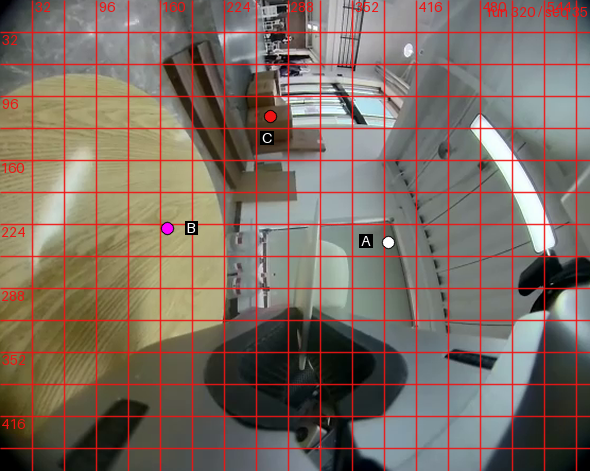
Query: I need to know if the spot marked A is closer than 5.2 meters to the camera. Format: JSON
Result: {"estimate": true}
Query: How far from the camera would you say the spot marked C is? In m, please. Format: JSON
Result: {"estimate_m": 2.07}
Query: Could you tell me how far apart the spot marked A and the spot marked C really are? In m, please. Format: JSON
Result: {"estimate_m": 2.66}
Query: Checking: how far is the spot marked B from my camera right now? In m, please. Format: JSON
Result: {"estimate_m": 0.26}
